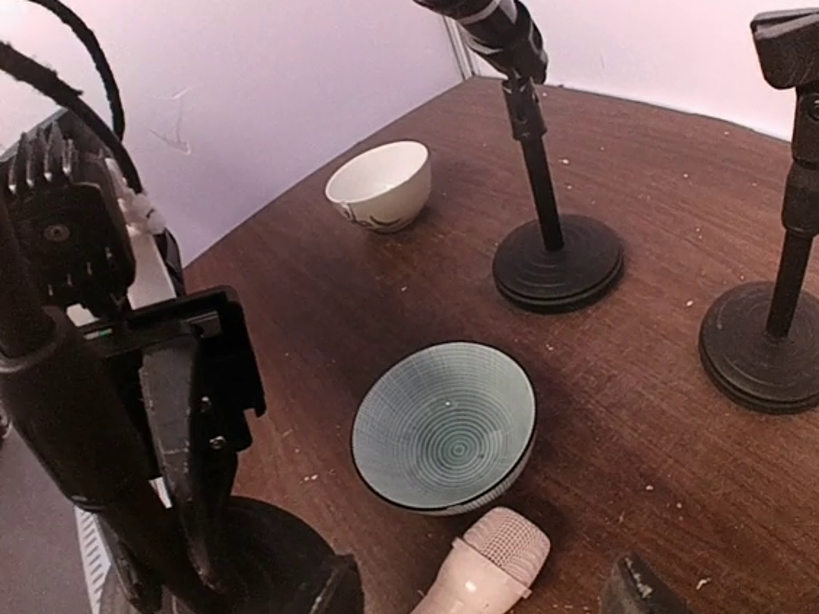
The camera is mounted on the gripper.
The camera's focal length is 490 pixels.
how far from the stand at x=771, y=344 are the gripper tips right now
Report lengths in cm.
Roughly 27.7 centimetres.
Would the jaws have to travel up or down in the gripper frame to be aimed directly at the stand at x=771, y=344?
It's down in the gripper's frame.
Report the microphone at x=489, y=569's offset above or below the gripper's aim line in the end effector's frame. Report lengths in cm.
Shift 11.4 centimetres down.
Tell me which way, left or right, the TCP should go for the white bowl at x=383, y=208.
The answer is left.
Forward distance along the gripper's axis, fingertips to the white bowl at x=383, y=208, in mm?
Still 419 millimetres.
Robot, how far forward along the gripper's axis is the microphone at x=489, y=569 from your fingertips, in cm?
8.9 centimetres.
